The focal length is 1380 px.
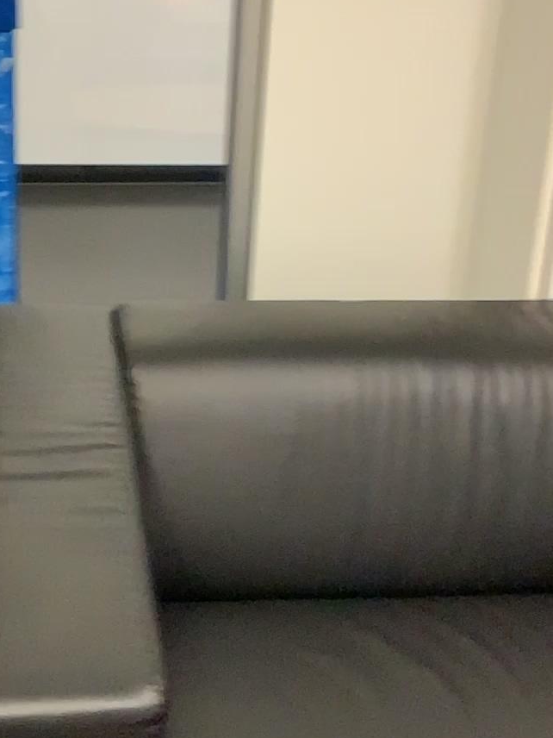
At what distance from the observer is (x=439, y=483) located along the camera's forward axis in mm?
1815

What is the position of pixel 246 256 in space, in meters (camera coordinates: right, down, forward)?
(-0.05, -0.18, 2.18)

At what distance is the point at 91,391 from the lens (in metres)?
1.68

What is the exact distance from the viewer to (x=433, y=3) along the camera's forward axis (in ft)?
6.86

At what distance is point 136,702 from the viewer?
120 cm

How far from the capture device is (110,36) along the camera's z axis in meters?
4.18

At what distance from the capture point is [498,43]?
6.73 feet

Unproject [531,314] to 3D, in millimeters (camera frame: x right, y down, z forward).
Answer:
(349, -76, 1922)

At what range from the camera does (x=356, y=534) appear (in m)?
1.80

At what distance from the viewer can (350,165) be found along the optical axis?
216 cm

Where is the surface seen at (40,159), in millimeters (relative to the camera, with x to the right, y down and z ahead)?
(-747, -660, 4285)

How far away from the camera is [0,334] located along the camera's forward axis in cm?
174
